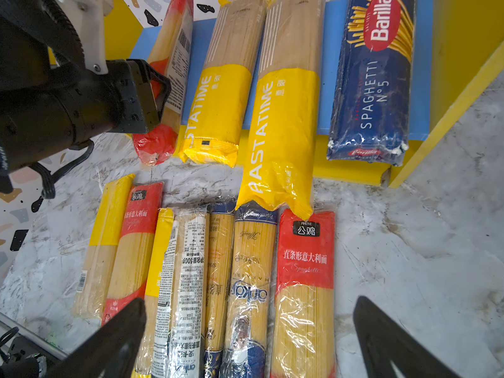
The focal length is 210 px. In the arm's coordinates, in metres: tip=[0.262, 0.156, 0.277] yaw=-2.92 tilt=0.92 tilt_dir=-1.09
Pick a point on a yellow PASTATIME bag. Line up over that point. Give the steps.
Yellow PASTATIME bag: pixel (278, 164)
Going straight down, the gripper lands at: (301, 292)
Gap right in the picture: about 0.005 m (measured parallel to the ground, though from here the point appears left of the landing spot)
Gap up in the picture: about 0.110 m
Picture right, in the arm's axes = (cos(yaw), sin(yaw)) = (cos(-2.92), sin(-2.92)) = (-0.976, -0.220)
Picture up, in the arm's axes = (-sin(yaw), cos(yaw)) = (0.220, -0.976)
Move = gap right * picture right + gap up * picture up = 0.005 * (-0.976, -0.220) + 0.110 * (0.220, -0.976) = (0.019, -0.108) m
Goal = tip + move = (0.262, 0.156) + (0.019, -0.108) = (0.281, 0.048) m
Distance to move = sqrt(0.019^2 + (-0.108)^2) = 0.110 m
Lined up already (within 0.02 m)? 0.110 >= 0.02, so no
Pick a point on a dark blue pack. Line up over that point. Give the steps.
Dark blue pack: pixel (369, 121)
Going straight down, the gripper lands at: (301, 292)
Gap right in the picture: about 0.088 m
Gap up in the picture: about 0.131 m
Picture right, in the arm's axes = (cos(yaw), sin(yaw)) = (cos(-2.92), sin(-2.92)) = (-0.976, -0.220)
Picture up, in the arm's axes = (-sin(yaw), cos(yaw)) = (0.220, -0.976)
Move = gap right * picture right + gap up * picture up = 0.088 * (-0.976, -0.220) + 0.131 * (0.220, -0.976) = (-0.057, -0.147) m
Goal = tip + move = (0.262, 0.156) + (-0.057, -0.147) = (0.205, 0.009) m
Distance to move = sqrt((-0.057)^2 + (-0.147)^2) = 0.158 m
Lined up already (within 0.02 m)? 0.158 >= 0.02, so no
